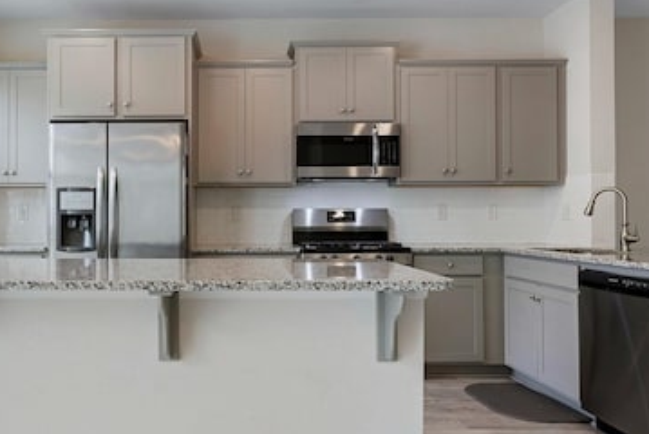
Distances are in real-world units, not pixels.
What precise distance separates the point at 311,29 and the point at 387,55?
0.65 meters

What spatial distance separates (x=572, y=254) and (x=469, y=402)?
3.47 feet

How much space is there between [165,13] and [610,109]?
322 centimetres

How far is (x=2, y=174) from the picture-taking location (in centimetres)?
421

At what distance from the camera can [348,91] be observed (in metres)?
4.52

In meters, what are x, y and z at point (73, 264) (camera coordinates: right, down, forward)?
(-0.97, 0.19, 2.22)

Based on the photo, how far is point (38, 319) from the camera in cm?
202

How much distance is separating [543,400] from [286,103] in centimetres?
256

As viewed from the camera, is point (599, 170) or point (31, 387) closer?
point (31, 387)

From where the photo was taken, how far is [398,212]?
4926mm

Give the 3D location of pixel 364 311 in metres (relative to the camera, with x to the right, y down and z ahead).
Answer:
(0.13, 0.33, 2.18)

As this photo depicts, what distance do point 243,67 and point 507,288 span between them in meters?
2.43

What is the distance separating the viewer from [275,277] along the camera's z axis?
1.93 meters

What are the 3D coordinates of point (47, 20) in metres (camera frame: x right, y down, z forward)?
(-2.17, -1.55, 4.42)

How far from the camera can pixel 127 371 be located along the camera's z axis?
2072mm

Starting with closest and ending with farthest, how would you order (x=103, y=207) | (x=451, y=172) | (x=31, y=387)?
(x=31, y=387) → (x=103, y=207) → (x=451, y=172)

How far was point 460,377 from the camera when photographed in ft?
14.6

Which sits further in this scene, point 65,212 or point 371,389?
point 65,212

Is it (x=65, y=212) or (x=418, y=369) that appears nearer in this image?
(x=418, y=369)

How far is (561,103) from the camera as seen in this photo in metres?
4.74

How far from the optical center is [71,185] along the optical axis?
12.6 ft

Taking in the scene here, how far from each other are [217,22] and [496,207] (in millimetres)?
2627

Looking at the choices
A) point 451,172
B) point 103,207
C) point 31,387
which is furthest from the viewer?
point 451,172
